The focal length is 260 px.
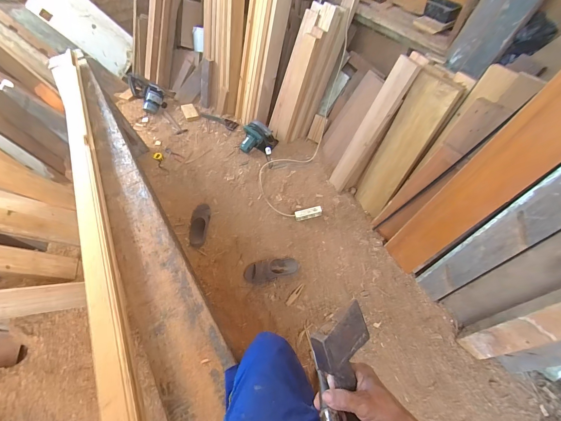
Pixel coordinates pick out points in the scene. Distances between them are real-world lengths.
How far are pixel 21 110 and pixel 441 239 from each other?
7.656 ft

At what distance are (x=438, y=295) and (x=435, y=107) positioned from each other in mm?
864

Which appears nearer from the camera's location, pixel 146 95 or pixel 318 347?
pixel 318 347

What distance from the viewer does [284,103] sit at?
68.27 inches

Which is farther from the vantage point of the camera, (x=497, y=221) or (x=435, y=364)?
(x=435, y=364)

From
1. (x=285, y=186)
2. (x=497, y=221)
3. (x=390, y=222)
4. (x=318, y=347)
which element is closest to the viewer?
(x=318, y=347)

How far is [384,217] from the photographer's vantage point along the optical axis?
1.434 metres

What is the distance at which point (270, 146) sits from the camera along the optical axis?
1770mm

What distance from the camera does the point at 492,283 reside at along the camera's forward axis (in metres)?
1.062

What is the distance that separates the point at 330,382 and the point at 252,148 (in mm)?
1541

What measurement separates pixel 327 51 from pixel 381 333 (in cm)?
152.0

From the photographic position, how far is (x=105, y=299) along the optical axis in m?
0.648

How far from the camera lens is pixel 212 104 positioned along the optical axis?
2.067 metres

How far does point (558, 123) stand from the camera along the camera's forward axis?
0.665 m

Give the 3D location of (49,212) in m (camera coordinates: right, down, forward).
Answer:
(-0.941, 0.006, 1.077)

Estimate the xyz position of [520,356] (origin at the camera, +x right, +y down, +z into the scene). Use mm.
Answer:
(974, 592, 1075)

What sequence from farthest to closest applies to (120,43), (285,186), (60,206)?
1. (120,43)
2. (285,186)
3. (60,206)

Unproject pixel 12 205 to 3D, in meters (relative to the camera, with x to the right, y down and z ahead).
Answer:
(-1.004, -0.018, 0.994)

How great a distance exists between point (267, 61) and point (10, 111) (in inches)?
58.02

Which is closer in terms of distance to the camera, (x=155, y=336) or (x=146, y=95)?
(x=155, y=336)

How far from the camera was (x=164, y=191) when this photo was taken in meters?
1.695

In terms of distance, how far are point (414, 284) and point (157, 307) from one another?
3.960 ft

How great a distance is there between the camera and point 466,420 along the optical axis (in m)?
1.087
